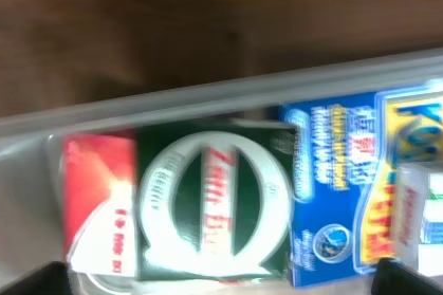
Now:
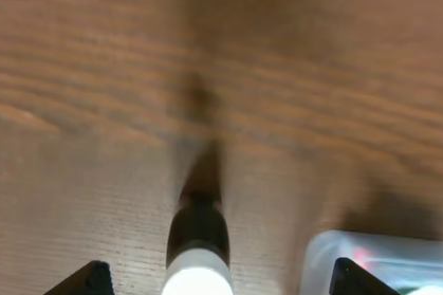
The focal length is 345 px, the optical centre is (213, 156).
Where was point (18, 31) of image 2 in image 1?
out of view
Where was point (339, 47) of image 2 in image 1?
out of view
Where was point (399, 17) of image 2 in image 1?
out of view
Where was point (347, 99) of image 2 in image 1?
out of view
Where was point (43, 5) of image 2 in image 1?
out of view
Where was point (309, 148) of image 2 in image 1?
out of view
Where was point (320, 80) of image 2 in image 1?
out of view
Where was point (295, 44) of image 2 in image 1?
out of view
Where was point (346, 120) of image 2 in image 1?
out of view
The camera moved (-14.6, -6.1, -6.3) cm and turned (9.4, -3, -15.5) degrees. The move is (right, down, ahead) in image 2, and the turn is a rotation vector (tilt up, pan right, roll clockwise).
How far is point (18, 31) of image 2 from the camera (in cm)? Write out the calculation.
In image 1: out of view, so can't triangulate
Estimated depth: about 22.9 cm
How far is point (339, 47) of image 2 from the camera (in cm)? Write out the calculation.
In image 1: out of view, so can't triangulate
Estimated depth: about 23.7 cm
